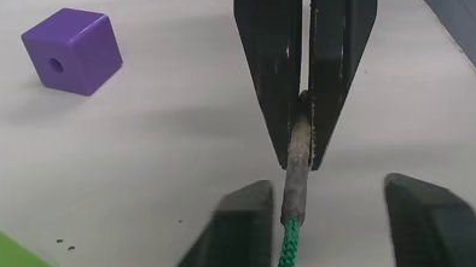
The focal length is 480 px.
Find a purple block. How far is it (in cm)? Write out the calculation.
Location: (74, 53)
Edge pixels: (57, 12), (94, 91)
Span in pixels = √((94 - 57)² + (91 - 12)²) = 87 px
Actual span ≈ 4.1 cm
Depth = focal length · actual span / span in pixels = 480 · 4.1 / 87 = 22.6 cm
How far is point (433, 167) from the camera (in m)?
0.179
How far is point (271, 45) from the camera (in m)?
0.113
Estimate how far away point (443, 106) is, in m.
0.205
